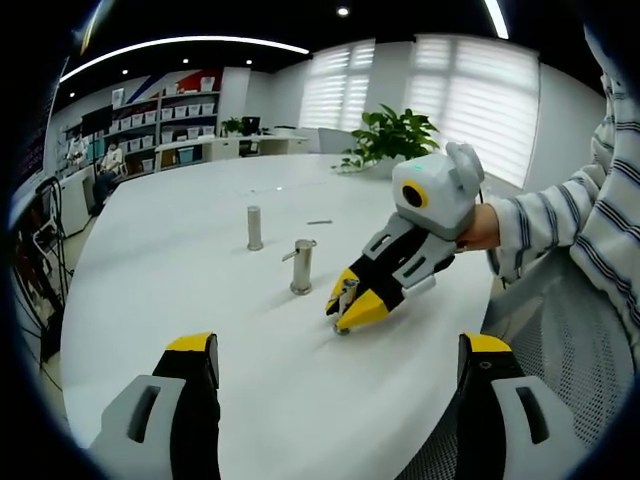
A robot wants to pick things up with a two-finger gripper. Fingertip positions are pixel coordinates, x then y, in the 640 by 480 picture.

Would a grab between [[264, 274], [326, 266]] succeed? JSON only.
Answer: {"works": true}

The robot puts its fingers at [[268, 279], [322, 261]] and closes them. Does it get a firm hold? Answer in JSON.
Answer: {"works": true}

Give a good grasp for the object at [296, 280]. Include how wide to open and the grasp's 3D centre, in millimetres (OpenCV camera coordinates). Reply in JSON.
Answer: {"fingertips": [[276, 262], [327, 273]], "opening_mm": 61, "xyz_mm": [-38, 27, 236]}

